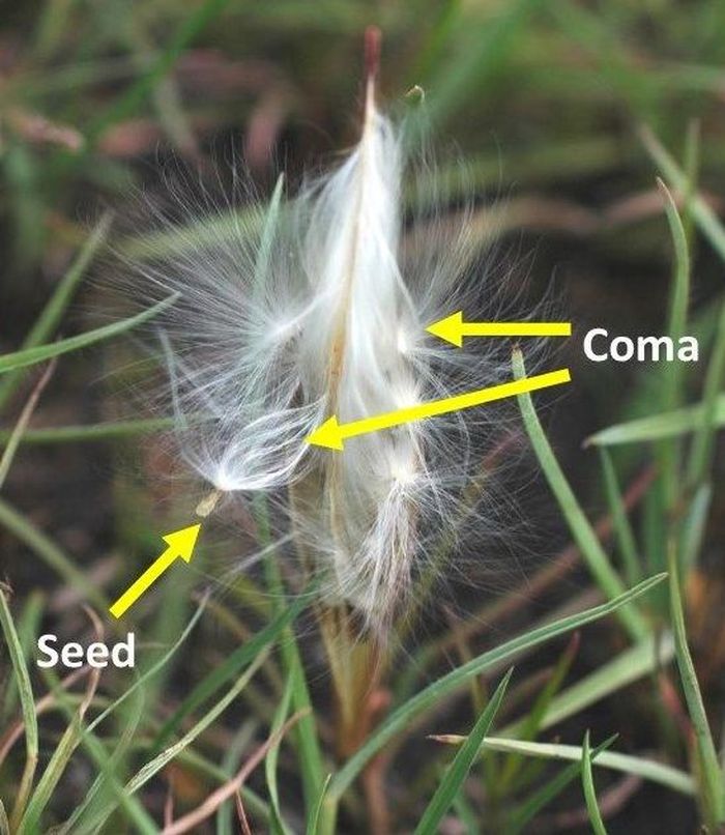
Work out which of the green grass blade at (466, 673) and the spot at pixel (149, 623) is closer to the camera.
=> green grass blade at (466, 673)
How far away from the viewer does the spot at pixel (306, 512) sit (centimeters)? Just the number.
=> 34.9
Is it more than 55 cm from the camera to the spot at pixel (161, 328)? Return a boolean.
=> false
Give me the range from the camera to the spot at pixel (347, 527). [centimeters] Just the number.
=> 34.8
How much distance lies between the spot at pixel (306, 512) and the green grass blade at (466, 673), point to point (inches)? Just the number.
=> 1.5
